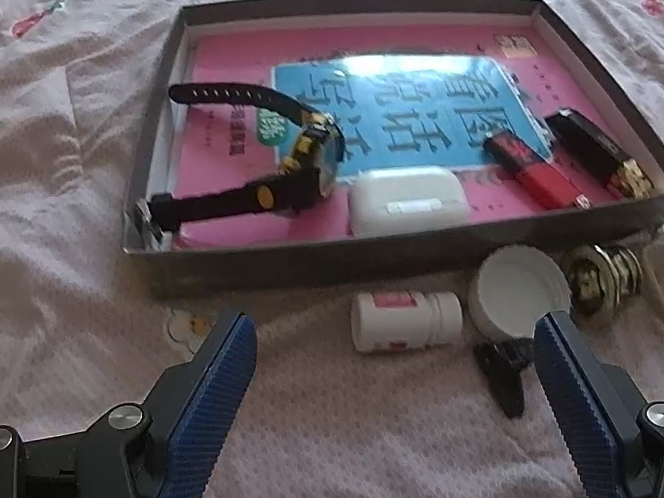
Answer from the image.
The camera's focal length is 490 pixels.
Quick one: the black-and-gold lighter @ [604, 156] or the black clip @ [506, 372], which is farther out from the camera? The black-and-gold lighter.
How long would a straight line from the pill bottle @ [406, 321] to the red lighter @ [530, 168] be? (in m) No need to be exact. Best guess: 0.12 m.
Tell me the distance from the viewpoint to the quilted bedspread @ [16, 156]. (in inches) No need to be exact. Roughly 9 in from the viewpoint.
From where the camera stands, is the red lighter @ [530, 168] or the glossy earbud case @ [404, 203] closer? That would be the glossy earbud case.
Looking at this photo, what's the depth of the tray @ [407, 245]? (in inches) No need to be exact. I'd say 9 in.
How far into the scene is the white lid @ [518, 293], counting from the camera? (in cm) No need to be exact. Roughly 23 cm.
